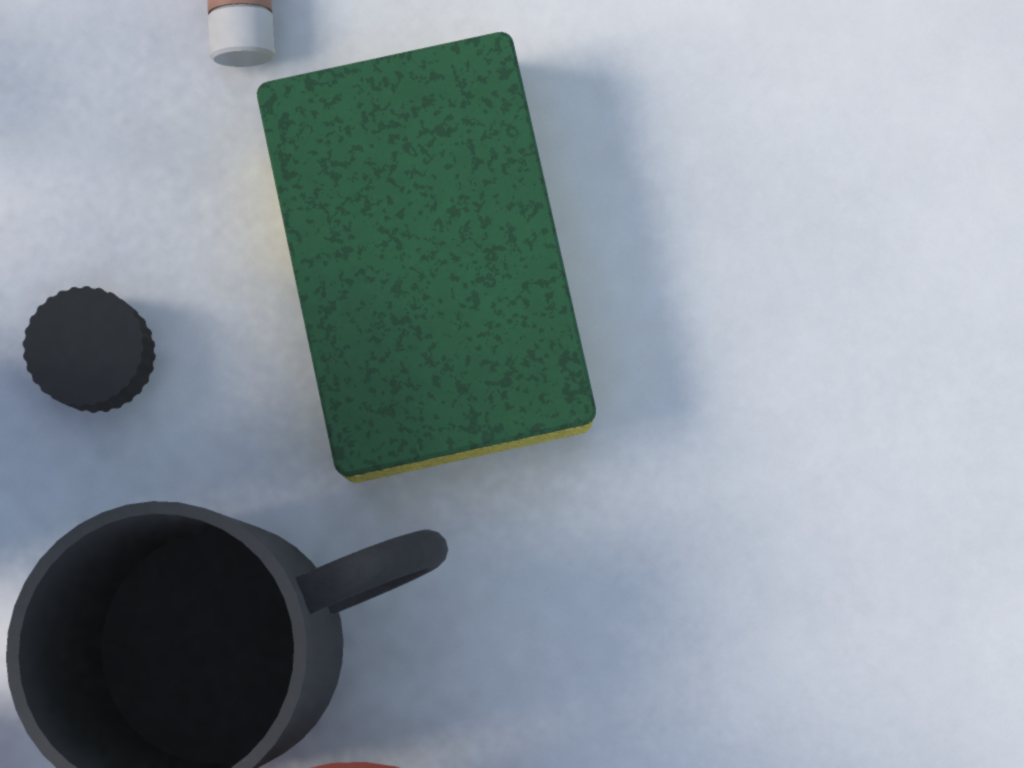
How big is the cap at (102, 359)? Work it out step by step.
Real size ≈ 3.6 cm
Opposite edges: (36, 313), (142, 387)
Size in pixels = sqrt((142 - 36)^2 + (387 - 313)^2) = 129 px
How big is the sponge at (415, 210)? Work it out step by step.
Real size ≈ 11.4 cm
Opposite edges: (383, 57), (469, 457)
Size in pixels = sqrt((469 - 383)^2 + (457 - 57)^2) = 409 px
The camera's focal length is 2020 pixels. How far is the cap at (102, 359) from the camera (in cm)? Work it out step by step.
Distance from the camera = focal length * real size / size in pixels = 2020 * 3.6 / 129 = 56.4 cm
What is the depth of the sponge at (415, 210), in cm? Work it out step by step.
Distance from the camera = focal length * real size / size in pixels = 2020 * 11.4 / 409 = 56.3 cm
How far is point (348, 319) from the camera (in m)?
0.553
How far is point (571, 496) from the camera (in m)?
0.580
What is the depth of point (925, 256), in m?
0.588
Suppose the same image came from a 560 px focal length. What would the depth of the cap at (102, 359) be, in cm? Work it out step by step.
Distance from the camera = focal length * real size / size in pixels = 560 * 3.6 / 129 = 15.6 cm
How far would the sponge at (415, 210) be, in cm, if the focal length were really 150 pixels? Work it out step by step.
Distance from the camera = focal length * real size / size in pixels = 150 * 11.4 / 409 = 4.2 cm
